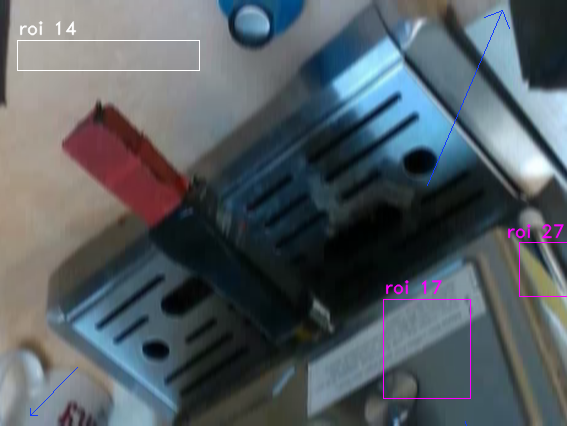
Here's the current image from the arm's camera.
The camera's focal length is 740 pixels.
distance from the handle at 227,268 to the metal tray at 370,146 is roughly 15.6 cm
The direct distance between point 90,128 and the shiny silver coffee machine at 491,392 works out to 16.4 cm.
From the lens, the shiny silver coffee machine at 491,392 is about 19.5 cm away.
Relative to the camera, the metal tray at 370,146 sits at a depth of 42.1 cm.
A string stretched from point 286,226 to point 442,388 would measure 25.0 cm.
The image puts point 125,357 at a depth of 51.2 cm.
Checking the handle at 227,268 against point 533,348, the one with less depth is point 533,348.
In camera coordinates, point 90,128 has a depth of 26.9 cm.
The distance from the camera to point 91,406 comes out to 58.6 cm.
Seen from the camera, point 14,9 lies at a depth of 44.8 cm.
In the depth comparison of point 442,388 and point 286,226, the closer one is point 442,388.
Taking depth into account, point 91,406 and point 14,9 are 30.8 cm apart.
